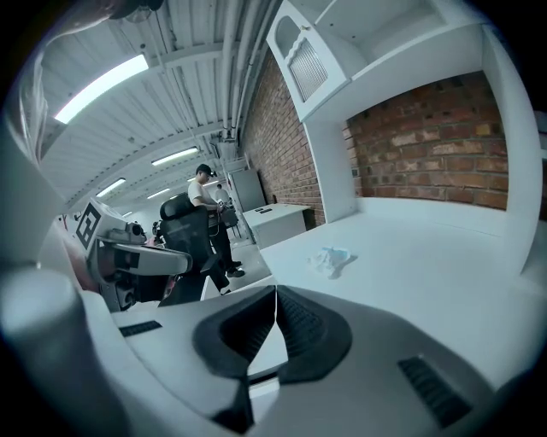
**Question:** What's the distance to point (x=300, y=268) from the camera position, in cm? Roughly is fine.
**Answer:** 36 centimetres.

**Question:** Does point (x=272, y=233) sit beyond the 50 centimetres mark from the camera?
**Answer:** Yes.

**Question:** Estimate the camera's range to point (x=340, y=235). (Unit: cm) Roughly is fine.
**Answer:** 47 centimetres.

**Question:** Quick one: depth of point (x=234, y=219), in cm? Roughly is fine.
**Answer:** 308 centimetres.

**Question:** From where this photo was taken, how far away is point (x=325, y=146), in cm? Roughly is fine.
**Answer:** 55 centimetres.

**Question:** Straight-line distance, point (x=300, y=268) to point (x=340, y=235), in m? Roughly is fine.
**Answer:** 0.23 metres.

